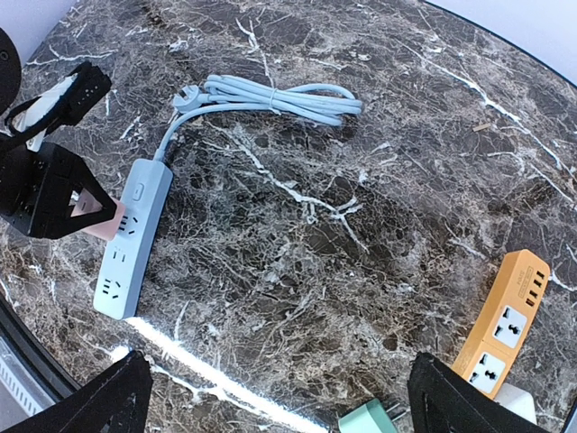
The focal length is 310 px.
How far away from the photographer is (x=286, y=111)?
30.8 cm

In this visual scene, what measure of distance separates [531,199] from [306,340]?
306 mm

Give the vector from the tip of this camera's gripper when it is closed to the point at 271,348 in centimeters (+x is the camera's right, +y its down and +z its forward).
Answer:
(-0.8, 7.5, 18.7)

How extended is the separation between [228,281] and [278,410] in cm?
14.1

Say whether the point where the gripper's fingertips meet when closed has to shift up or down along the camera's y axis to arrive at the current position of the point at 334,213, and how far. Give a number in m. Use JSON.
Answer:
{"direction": "up", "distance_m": 0.056}

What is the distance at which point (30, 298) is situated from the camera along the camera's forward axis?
1.060 feet

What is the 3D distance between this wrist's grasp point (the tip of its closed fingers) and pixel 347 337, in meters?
0.203

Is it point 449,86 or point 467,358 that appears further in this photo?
point 449,86

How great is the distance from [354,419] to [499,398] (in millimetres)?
147

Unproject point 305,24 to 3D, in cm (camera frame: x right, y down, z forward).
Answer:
(3.5, -26.4, 36.8)

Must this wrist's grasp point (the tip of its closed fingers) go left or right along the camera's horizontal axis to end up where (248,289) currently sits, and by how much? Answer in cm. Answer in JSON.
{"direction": "left", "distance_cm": 3.1}

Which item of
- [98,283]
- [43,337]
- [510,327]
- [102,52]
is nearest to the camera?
[510,327]

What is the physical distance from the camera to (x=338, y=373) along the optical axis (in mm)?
268

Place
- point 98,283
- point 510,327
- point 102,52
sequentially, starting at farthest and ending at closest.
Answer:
point 102,52 → point 98,283 → point 510,327

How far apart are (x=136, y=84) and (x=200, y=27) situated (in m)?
0.127

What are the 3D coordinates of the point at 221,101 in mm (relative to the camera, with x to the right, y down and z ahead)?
(-67, -131, 331)

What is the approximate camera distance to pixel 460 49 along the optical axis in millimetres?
336

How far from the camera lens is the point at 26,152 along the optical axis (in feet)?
0.537

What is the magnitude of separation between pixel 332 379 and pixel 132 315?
0.707 ft

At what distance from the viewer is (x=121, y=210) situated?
0.283 metres

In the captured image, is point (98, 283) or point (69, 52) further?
point (69, 52)

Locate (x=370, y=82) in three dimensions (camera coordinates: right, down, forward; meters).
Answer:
(0.108, -0.161, 0.335)

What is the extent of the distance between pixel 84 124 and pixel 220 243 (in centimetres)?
28.2

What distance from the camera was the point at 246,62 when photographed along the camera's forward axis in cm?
36.1

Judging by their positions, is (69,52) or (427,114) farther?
(69,52)

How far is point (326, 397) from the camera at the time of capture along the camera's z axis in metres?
0.264

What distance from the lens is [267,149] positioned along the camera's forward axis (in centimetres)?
32.9
